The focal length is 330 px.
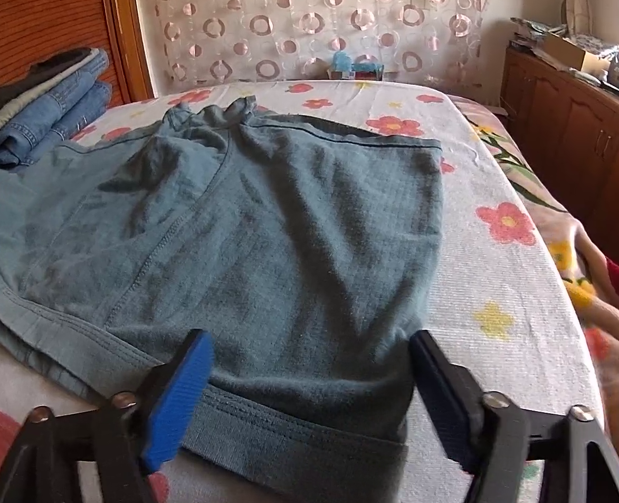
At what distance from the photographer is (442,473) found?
0.080m

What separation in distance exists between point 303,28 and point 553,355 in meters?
2.097

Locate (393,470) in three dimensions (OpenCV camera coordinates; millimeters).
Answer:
(25, 65, 79)

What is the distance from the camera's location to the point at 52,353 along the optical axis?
108mm

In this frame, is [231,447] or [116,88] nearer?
[231,447]

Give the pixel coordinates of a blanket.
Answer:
(603, 313)

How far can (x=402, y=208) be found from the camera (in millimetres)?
160

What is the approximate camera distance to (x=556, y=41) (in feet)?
3.301

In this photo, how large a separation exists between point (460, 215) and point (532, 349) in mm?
83

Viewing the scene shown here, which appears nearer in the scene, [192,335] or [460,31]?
[192,335]

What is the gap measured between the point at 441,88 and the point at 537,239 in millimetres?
1982

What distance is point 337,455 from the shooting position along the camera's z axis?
0.279ft

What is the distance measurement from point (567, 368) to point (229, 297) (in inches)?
5.57

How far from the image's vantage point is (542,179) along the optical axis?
4.267ft

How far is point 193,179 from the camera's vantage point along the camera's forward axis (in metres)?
0.188

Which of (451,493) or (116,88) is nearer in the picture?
(451,493)

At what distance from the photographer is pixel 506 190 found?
0.177 meters

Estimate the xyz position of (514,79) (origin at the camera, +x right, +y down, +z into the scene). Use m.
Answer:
(1.190, -0.998, 1.449)

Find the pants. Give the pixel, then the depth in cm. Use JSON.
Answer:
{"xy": [260, 218], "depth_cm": 16.1}
